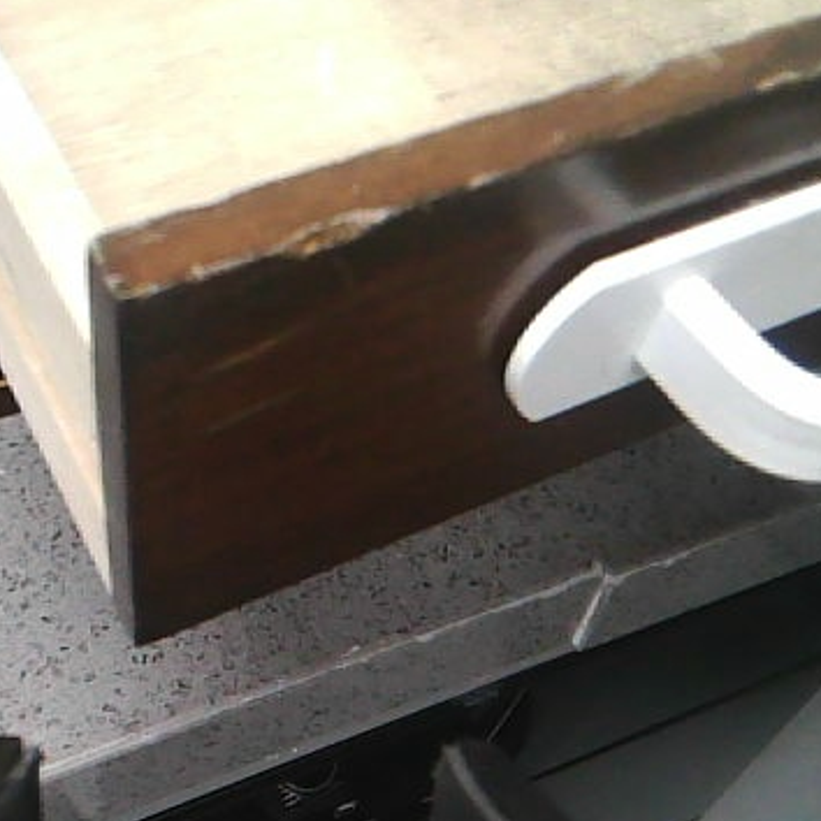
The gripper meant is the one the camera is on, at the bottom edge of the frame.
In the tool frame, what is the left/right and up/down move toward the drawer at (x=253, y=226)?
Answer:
0.2 cm to the right, then 5.5 cm up
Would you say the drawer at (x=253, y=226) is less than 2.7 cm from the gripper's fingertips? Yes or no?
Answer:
no
